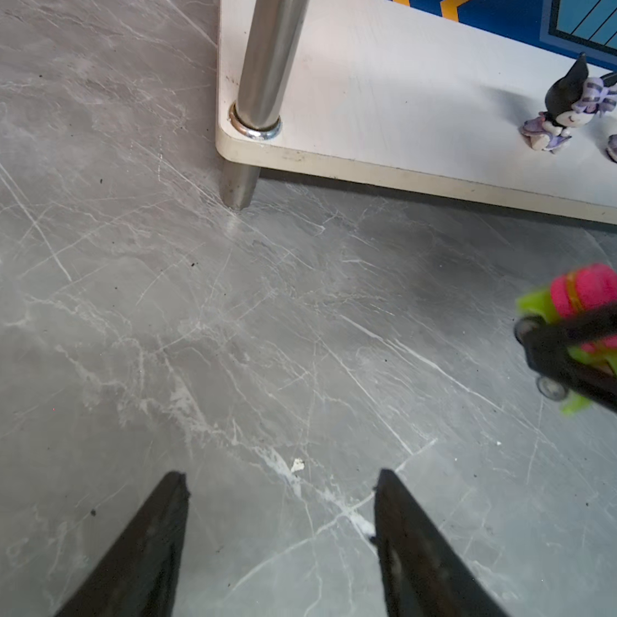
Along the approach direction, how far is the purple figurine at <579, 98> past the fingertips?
21.3 cm or so.
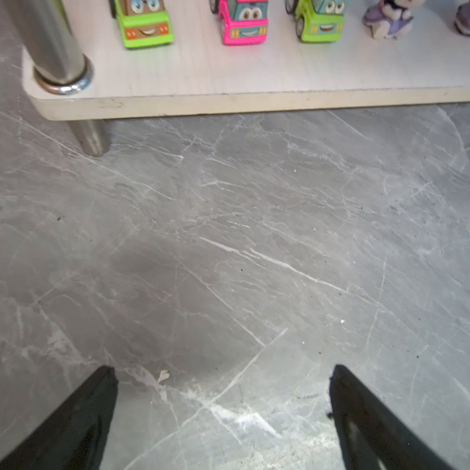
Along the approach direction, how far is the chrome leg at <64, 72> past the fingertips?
9.8 cm or so.
